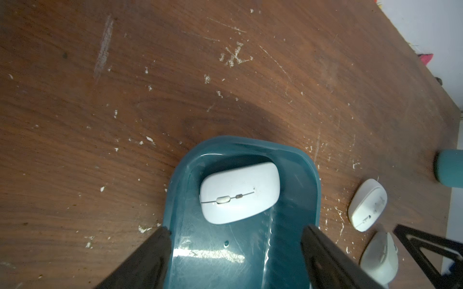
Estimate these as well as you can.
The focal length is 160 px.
The white mouse near (238,192) within 4.3cm of the fingers' ends? Format: JSON Answer: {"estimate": false}
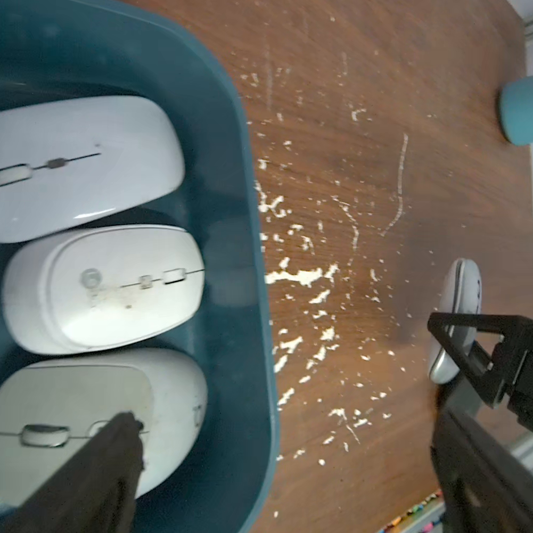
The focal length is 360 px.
The rounded white mouse near (98,289) within 9cm of the fingers' ends? Format: JSON Answer: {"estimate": false}
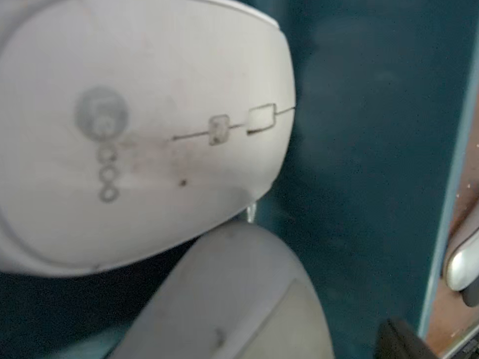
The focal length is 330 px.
The white mouse near (70,115) within 6cm of the fingers' ends? Format: JSON Answer: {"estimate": false}
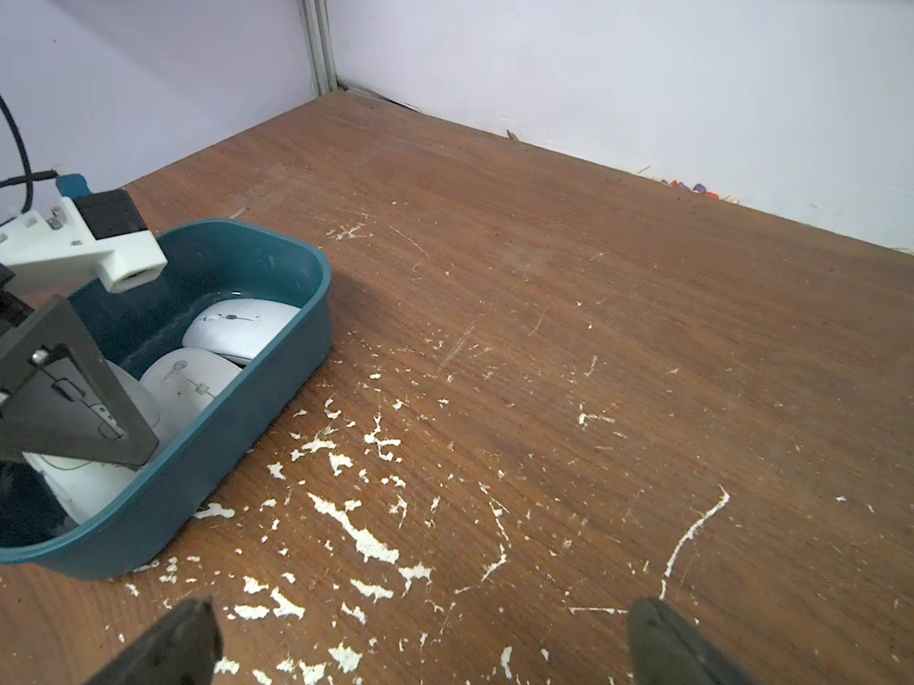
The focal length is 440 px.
The white mouse near (238,326) within 20cm of the fingers' ends? Format: JSON Answer: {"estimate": false}
